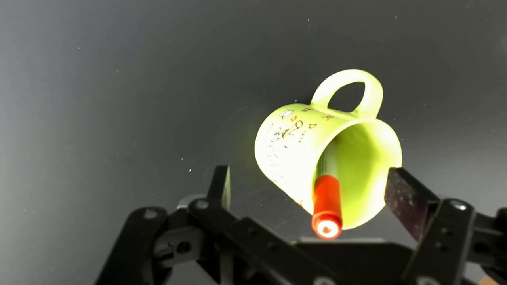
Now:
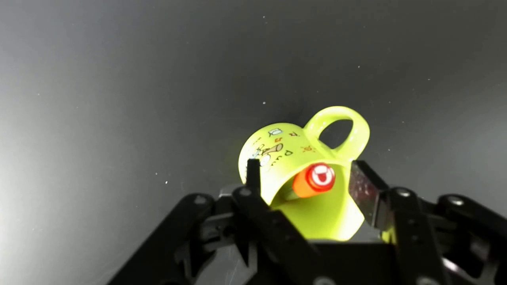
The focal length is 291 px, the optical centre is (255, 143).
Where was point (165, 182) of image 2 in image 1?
[189, 171]
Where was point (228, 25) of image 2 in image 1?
[278, 23]
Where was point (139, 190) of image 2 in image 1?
[160, 178]
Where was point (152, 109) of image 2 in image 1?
[193, 90]
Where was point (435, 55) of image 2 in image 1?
[431, 86]
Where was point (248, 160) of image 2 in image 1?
moved
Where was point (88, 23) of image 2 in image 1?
out of view
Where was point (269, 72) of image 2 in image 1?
[304, 74]
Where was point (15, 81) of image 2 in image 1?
[59, 32]
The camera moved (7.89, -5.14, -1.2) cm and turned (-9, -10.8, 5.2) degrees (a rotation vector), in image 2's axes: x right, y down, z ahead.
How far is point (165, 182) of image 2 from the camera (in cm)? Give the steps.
Same point in image 1: (189, 171)
Lens distortion: small
Without the rotation = (189, 171) rotated by (9, 10.8, -5.2) degrees = (246, 128)
Shift in x = 246 - 165 = 81 px
Pixels from centre = 246 - 255 = -9 px
Depth = (focal length × move right - pixels from centre × move ahead) / shift = (291 × 7.89 - (-9) × (-1.2)) / 81 = (2295.99 - 10.8) / 81 = 2285.19 / 81 = 28.2 cm
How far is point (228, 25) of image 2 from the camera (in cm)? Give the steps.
Same point in image 1: (278, 23)
Lens distortion: small
Without the rotation = (278, 23) rotated by (9, 10.8, -5.2) degrees = (324, -44)
Shift in x = 324 - 228 = 96 px
Pixels from centre = 324 - 255 = 69 px
Depth = (focal length × move right - pixels from centre × move ahead) / shift = (291 × 7.89 - 69 × (-1.2)) / 96 = (2295.99 - (-82.8)) / 96 = 2378.79 / 96 = 24.8 cm
